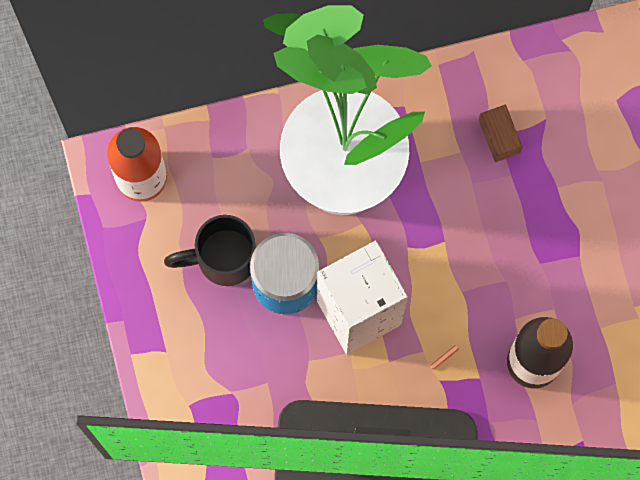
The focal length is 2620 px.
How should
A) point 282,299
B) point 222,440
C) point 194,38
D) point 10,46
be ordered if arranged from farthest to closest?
point 10,46
point 194,38
point 282,299
point 222,440

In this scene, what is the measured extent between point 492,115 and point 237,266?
12.99 inches

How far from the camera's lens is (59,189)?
3.799m

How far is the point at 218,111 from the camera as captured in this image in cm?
295.6

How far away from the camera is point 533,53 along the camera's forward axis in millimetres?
2969

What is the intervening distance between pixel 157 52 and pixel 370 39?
32.8cm

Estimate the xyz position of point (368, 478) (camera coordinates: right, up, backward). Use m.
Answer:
(0.053, -0.261, -2.874)

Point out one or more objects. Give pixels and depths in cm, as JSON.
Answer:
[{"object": "can", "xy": [284, 273], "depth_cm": 281.2}, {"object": "bottle", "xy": [539, 352], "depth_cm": 273.1}]

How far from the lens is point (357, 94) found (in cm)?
283.1

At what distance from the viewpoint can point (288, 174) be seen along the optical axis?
2.816m

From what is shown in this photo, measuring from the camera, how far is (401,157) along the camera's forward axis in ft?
9.249

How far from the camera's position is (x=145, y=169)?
280.2 cm

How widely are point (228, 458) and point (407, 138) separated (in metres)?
0.414

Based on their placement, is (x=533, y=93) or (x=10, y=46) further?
(x=10, y=46)

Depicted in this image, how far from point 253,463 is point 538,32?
626 mm

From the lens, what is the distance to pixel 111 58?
122.07 inches

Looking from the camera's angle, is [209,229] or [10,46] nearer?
[209,229]

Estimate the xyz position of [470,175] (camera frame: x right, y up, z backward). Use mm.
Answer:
(169, 72, -2944)
